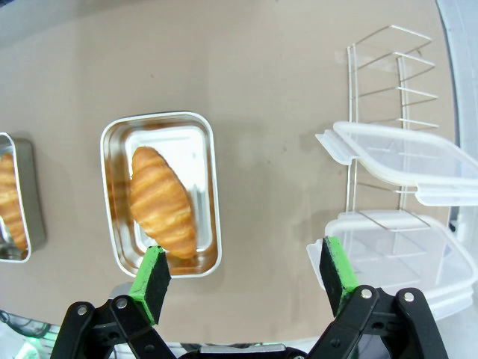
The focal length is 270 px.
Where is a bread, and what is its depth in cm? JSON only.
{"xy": [161, 209], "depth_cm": 29.6}
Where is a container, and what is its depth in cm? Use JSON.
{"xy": [180, 134], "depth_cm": 32.7}
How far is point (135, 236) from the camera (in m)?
0.339
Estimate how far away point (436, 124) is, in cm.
34.2
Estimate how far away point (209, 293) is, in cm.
36.2
